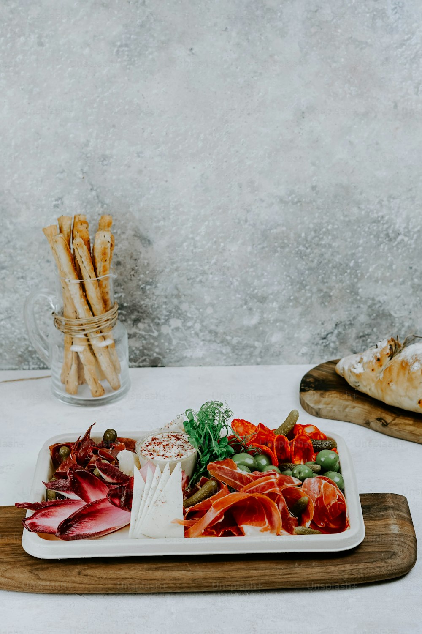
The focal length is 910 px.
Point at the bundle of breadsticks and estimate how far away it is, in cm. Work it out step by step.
Location: (85, 300)
Endpoints: (78, 214), (93, 395)
Apparent size = sqrt((93 - 78)^2 + (395 - 214)^2) = 182 px
Real size: about 19.8 cm
Distance from the camera = focal length * real size / apparent size = 910 * 19.8 / 182 = 99.0 cm
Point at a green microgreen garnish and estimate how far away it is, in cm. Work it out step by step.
Location: (209, 435)
Endpoints: (193, 484), (214, 400)
Apparent size = sqrt((214 - 193)^2 + (484 - 400)^2) = 87 px
Real size: about 8.1 cm
Distance from the camera = focal length * real size / apparent size = 910 * 8.1 / 87 = 84.7 cm
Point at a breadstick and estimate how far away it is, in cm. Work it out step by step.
Location: (68, 312)
Endpoints: (52, 225), (73, 392)
Apparent size = sqrt((73 - 52)^2 + (392 - 225)^2) = 168 px
Real size: about 18.8 cm
Distance from the camera = focal length * real size / apparent size = 910 * 18.8 / 168 = 101.8 cm
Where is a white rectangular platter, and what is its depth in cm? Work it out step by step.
Location: (192, 544)
Endpoints: (25, 531), (363, 526)
Apparent size = sqrt((363 - 25)^2 + (531 - 526)^2) = 338 px
Real size: about 28.2 cm
Distance from the camera = focal length * real size / apparent size = 910 * 28.2 / 338 = 75.9 cm
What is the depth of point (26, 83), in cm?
101.8
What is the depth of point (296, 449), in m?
0.863
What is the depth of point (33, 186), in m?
1.052
